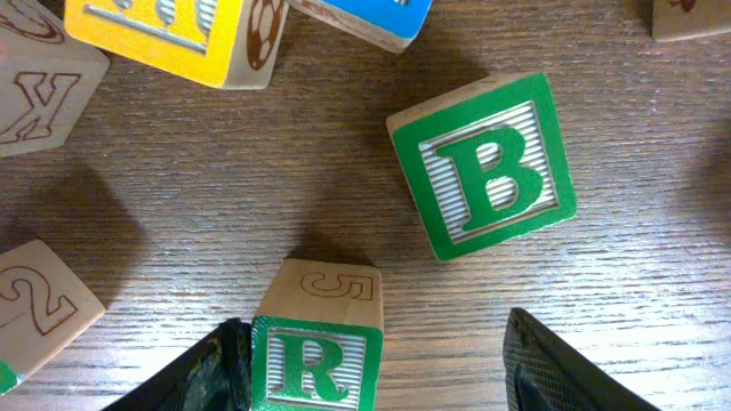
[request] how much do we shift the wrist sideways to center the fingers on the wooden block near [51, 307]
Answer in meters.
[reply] 0.089 m to the left
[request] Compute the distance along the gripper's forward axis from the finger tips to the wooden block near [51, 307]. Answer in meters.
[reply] 0.011 m
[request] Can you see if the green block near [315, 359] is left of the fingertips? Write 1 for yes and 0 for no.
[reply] 1
